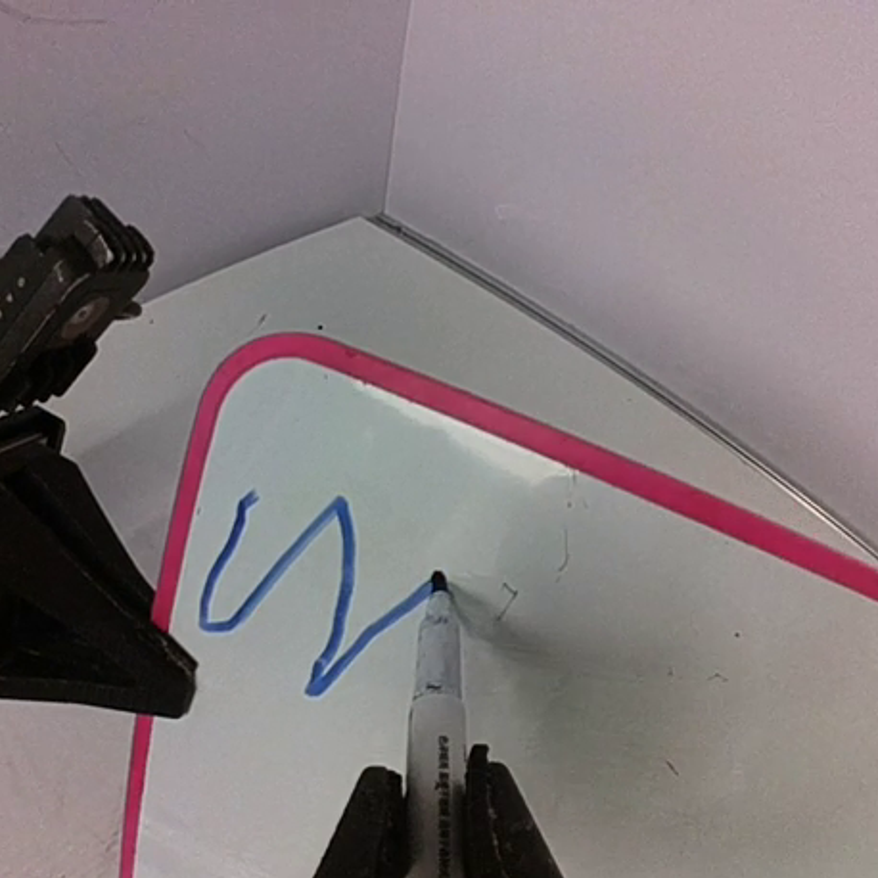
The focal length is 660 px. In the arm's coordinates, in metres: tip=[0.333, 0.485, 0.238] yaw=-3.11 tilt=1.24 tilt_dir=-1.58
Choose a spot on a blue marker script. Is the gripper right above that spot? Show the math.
Blue marker script: pixel (326, 670)
Where the gripper would land: (445, 790)
Offset right in the picture ~ -0.022 m
Offset up in the picture ~ 0.042 m
Picture right, in the arm's axes = (cos(yaw), sin(yaw)) = (cos(-3.11), sin(-3.11)) = (-1.000, -0.032)
Picture up, in the arm's axes = (-sin(yaw), cos(yaw)) = (0.032, -1.000)
Move = offset right * picture right + offset up * picture up = -0.022 * (-1.000, -0.032) + 0.042 * (0.032, -1.000) = (0.023, -0.041) m
Goal = tip + move = (0.333, 0.485) + (0.023, -0.041) = (0.356, 0.444) m
Length of the move = sqrt(0.023**2 + (-0.041)**2) = 0.047 m
Lined up (within 0.02 m)? 0.047 >= 0.02, so no
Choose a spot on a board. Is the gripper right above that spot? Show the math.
Board: pixel (744, 727)
Where the gripper would land: (445, 790)
Offset right in the picture ~ 0.071 m
Offset up in the picture ~ 0.018 m
Picture right, in the arm's axes = (cos(yaw), sin(yaw)) = (cos(-3.11), sin(-3.11)) = (-1.000, -0.032)
Picture up, in the arm's axes = (-sin(yaw), cos(yaw)) = (0.032, -1.000)
Move = offset right * picture right + offset up * picture up = 0.071 * (-1.000, -0.032) + 0.018 * (0.032, -1.000) = (-0.070, -0.020) m
Goal = tip + move = (0.333, 0.485) + (-0.070, -0.020) = (0.263, 0.465) m
Length of the move = sqrt((-0.070)**2 + (-0.020)**2) = 0.073 m
Lined up (within 0.02 m)? 0.073 >= 0.02, so no
